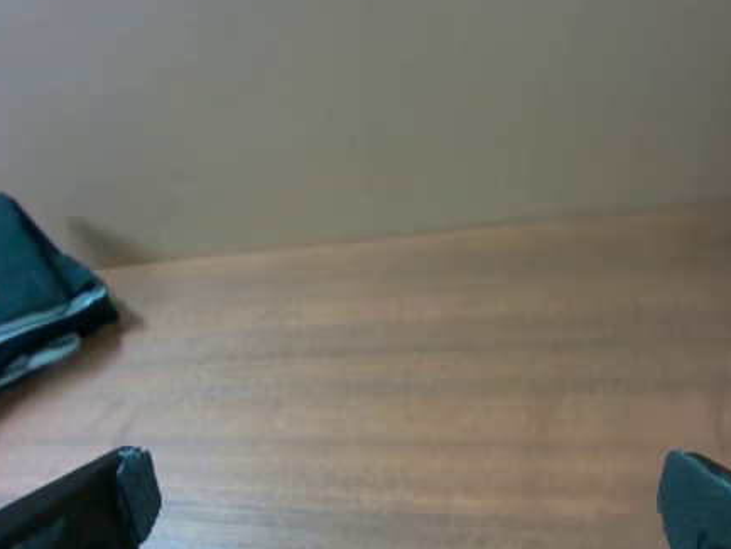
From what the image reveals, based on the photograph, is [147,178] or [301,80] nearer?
[301,80]

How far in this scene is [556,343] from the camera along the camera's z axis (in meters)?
0.424

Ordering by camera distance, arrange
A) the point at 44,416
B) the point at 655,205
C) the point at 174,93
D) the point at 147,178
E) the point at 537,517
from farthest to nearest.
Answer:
the point at 147,178 > the point at 174,93 > the point at 655,205 > the point at 44,416 > the point at 537,517

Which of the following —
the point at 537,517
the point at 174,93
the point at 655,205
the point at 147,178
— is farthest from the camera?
the point at 147,178

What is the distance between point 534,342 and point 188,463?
0.917 ft

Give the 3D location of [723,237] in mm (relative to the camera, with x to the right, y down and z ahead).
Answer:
(340, -35, 491)

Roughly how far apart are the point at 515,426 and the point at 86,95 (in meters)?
0.611

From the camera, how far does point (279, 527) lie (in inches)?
13.42

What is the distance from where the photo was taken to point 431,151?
59.5cm

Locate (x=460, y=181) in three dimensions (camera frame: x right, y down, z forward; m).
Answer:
(0.107, -0.104, 0.607)

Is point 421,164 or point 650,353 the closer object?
point 650,353

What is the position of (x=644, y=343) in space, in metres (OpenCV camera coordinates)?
(0.210, 0.052, 0.396)

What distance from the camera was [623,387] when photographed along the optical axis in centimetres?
36.5

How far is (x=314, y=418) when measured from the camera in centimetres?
42.1

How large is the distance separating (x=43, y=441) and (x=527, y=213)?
517mm

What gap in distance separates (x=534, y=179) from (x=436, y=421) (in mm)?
317

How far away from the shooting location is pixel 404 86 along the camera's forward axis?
1.854 feet

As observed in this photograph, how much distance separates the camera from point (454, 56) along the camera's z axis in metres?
0.536

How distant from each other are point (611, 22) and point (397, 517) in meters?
0.457

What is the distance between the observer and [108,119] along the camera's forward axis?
26.62 inches

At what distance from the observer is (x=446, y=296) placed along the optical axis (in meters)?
0.525

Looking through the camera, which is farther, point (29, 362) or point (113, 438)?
point (29, 362)

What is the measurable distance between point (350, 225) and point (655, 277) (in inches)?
13.78
